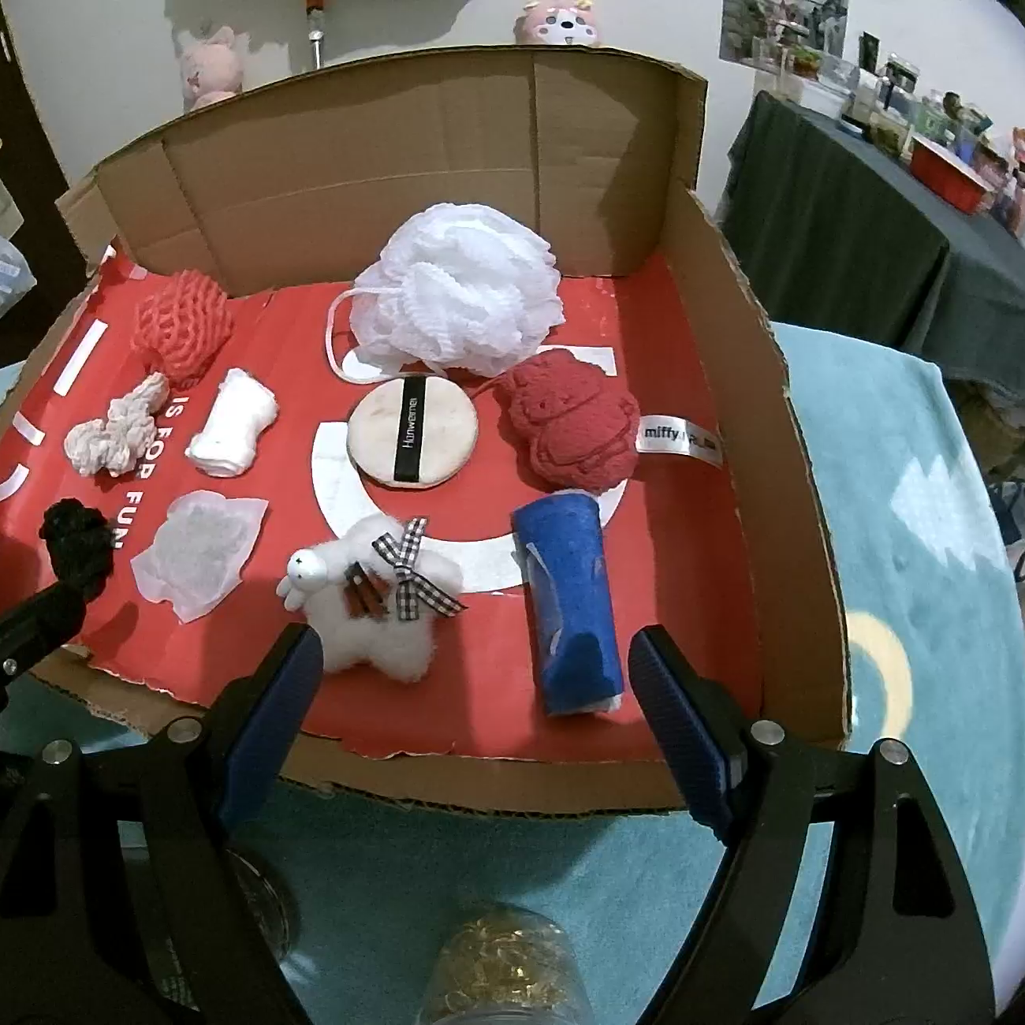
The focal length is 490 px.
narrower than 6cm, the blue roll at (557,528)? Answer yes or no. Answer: yes
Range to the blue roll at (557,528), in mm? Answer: 162mm
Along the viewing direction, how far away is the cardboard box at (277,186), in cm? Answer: 21.6cm
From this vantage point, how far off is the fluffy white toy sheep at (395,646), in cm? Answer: 15.0cm
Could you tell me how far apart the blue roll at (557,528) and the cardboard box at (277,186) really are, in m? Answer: 0.239m
